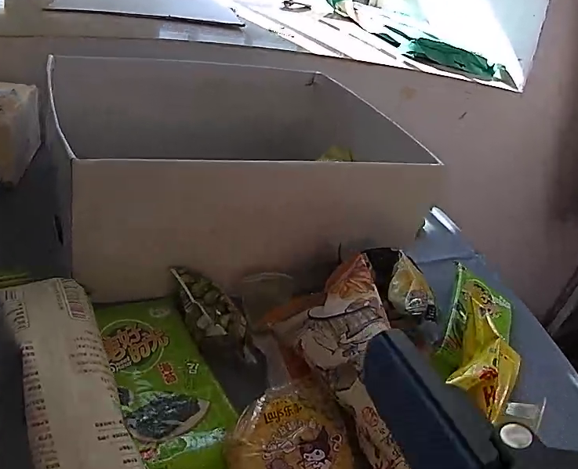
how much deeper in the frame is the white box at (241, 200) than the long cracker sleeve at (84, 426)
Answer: 123 mm
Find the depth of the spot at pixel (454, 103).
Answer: 725 mm
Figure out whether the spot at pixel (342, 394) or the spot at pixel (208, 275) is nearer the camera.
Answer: the spot at pixel (342, 394)
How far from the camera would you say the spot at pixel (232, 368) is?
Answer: 313 mm
